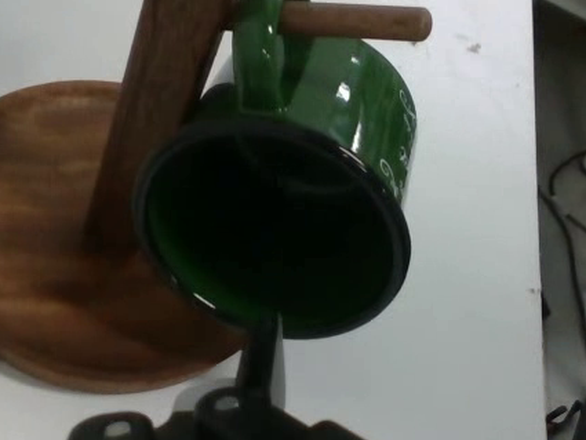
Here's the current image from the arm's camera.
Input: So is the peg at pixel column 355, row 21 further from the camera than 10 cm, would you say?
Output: yes
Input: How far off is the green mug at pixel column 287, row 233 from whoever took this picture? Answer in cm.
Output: Somewhere near 34.1 cm.
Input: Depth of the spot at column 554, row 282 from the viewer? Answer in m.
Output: Depth: 1.256 m.
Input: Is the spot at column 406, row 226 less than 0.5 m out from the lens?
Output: yes
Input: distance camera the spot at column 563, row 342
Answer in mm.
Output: Depth: 1192 mm.
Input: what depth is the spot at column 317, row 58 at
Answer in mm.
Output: 284 mm, roughly.
